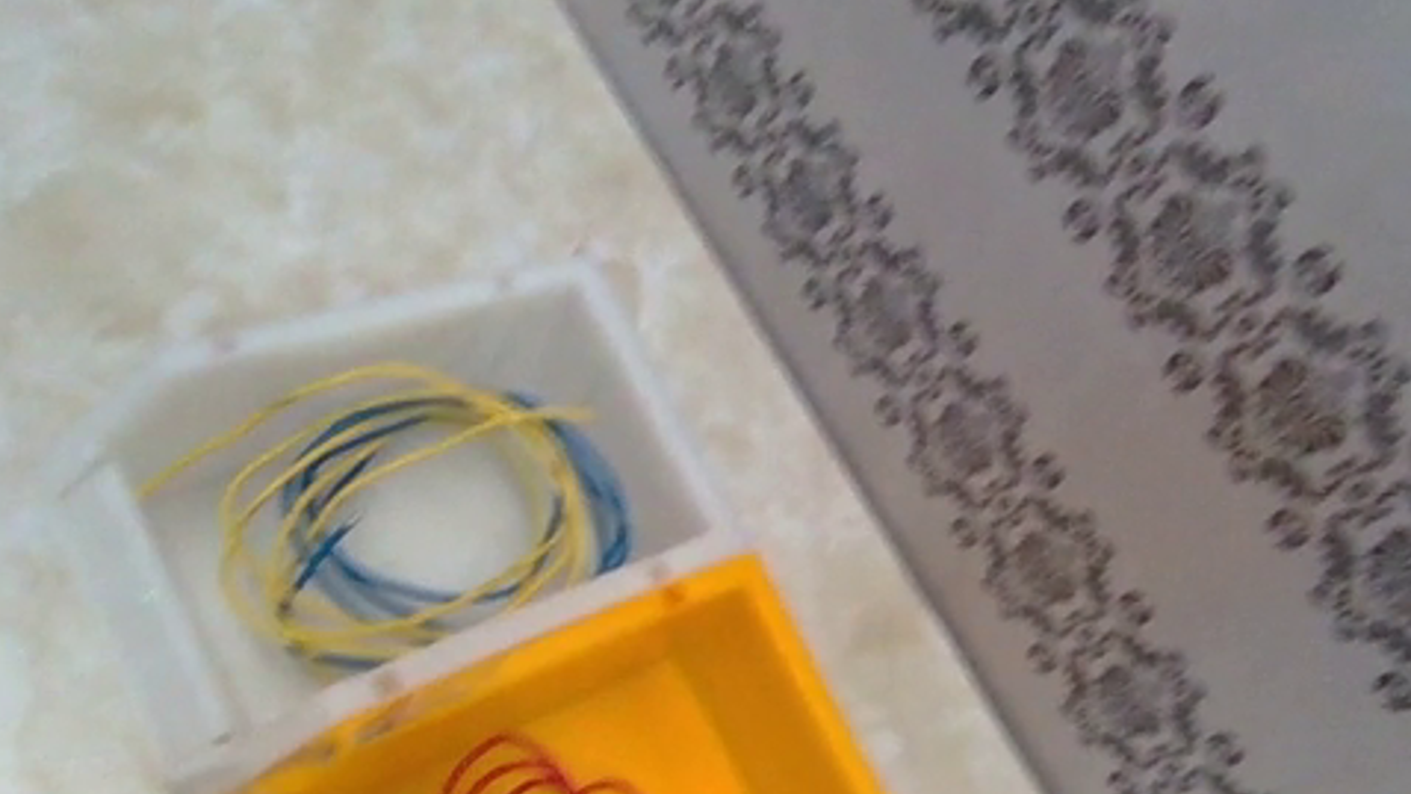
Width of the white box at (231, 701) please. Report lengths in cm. Best guess: 11.8 cm.
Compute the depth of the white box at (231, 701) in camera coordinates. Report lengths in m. 0.341 m from the camera.
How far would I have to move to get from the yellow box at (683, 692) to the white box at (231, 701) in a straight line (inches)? 6.1 in
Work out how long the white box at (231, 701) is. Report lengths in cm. Looks like 17.8 cm.
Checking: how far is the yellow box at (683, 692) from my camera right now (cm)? The depth is 43.8 cm.
